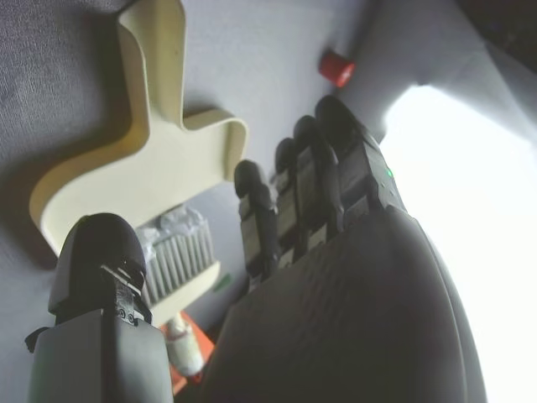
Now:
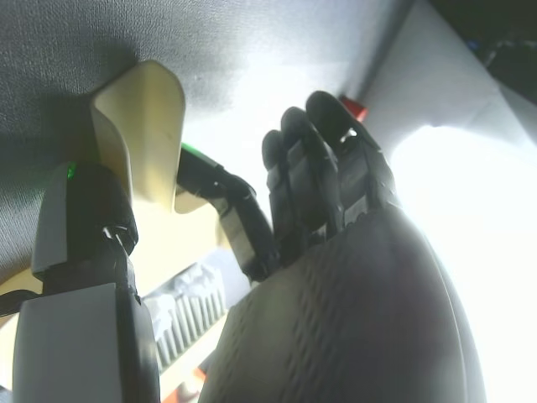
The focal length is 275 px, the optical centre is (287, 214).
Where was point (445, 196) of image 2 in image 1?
[429, 156]
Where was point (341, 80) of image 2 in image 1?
[329, 31]
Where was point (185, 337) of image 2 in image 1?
[174, 279]
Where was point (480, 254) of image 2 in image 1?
[461, 216]
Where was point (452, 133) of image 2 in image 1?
[438, 92]
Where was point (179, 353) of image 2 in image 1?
[167, 293]
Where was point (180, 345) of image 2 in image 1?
[169, 286]
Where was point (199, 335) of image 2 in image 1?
[187, 279]
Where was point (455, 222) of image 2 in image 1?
[438, 184]
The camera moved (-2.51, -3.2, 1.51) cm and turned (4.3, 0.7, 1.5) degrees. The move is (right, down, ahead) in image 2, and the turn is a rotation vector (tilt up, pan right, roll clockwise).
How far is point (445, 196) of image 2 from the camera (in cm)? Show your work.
In image 1: (429, 156)
Lens distortion: small
With the camera's turn undone = (429, 156) rotated by (-4.3, -0.7, -1.5) degrees = (422, 174)
Shift in x = 422 - 445 = -23 px
Pixels from centre = 422 - 287 = 135 px
Depth = (focal length × move right - pixels from centre × move ahead) / shift = (275 × (-2.51) - 135 × 1.51) / (-23) = (-690.25 - 203.85) / (-23) = -894.1 / (-23) = 38.9 cm
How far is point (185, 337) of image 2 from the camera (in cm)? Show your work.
In image 1: (174, 279)
Lens distortion: small
With the camera's turn undone = (174, 279) rotated by (-4.3, -0.7, -1.5) degrees = (170, 305)
Shift in y = 305 - 337 = -32 px
Pixels from centre = 305 - 214 = 91 px
Depth = (focal length × move down - pixels from centre × move ahead) / shift = (275 × (-3.2) - 91 × 1.51) / (-32) = (-880 - 137.41) / (-32) = -1017.41 / (-32) = 31.8 cm
